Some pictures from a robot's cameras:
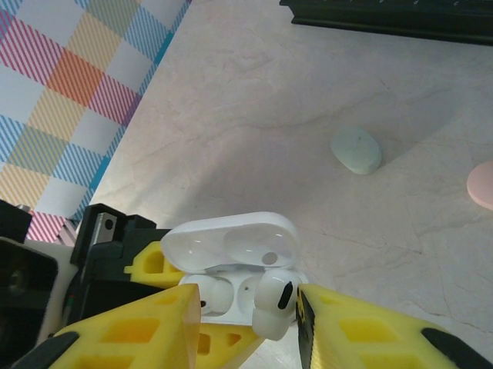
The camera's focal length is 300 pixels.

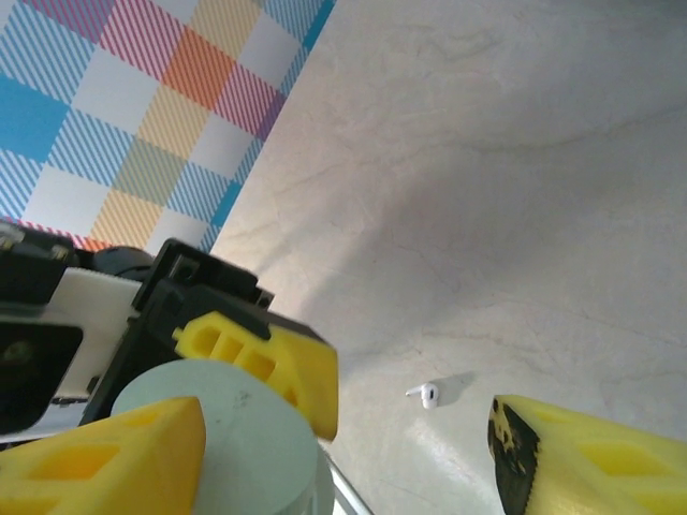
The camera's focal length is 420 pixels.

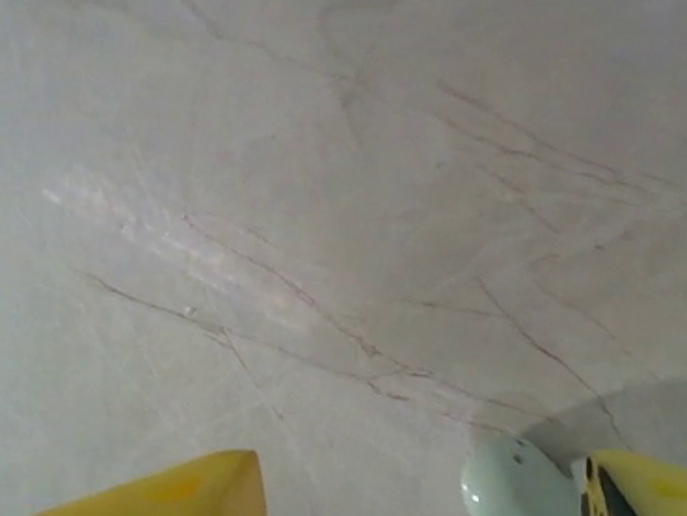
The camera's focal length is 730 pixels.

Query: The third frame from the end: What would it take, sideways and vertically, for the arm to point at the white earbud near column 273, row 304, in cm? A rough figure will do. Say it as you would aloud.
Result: one centimetre right / one centimetre down
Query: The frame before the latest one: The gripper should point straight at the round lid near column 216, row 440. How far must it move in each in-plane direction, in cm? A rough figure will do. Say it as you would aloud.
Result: three centimetres left / one centimetre down
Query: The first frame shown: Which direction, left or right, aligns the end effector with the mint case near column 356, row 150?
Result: right
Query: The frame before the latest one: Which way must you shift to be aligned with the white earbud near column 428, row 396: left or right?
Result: right
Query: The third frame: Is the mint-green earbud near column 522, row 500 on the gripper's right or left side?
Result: right
